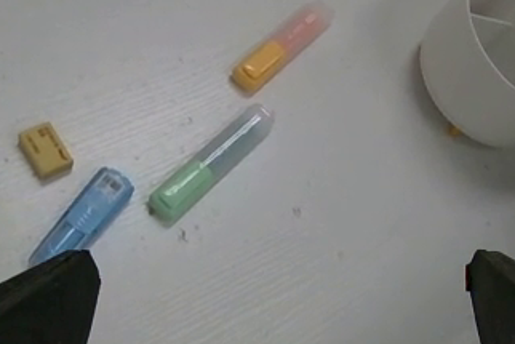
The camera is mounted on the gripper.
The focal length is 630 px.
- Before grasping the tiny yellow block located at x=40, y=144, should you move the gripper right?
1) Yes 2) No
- 2
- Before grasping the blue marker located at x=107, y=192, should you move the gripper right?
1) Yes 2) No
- 2
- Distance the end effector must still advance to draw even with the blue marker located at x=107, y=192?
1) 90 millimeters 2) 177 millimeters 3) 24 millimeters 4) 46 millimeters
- 2
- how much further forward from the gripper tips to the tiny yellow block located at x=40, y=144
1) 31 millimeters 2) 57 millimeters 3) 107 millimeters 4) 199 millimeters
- 4
